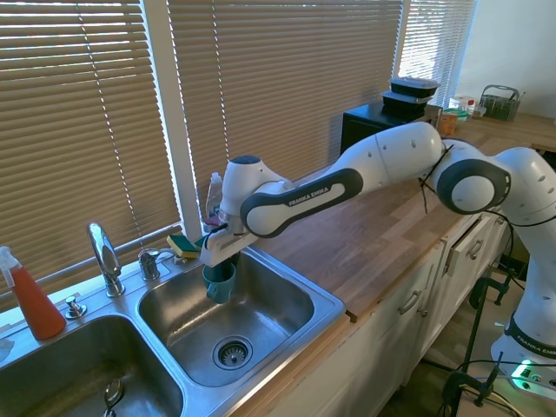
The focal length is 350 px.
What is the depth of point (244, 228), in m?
0.85
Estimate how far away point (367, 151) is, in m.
0.69
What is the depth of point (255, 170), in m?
0.79
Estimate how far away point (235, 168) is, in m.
0.78
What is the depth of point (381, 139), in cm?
68.7
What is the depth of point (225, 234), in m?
0.84
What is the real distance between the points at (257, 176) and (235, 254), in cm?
24.7
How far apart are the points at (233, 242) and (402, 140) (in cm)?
46.5
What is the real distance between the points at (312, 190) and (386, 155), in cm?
15.8
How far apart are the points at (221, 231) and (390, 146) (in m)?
0.43
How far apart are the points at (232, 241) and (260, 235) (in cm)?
16.0
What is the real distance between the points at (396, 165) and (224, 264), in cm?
50.4
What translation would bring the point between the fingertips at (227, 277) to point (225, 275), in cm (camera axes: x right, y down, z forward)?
-0.2, -0.8, -1.6
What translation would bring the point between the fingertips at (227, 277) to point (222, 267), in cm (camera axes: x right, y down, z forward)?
-0.8, -3.3, -2.7
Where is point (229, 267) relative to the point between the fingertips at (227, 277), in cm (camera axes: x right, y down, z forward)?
1.2, -3.4, -3.3
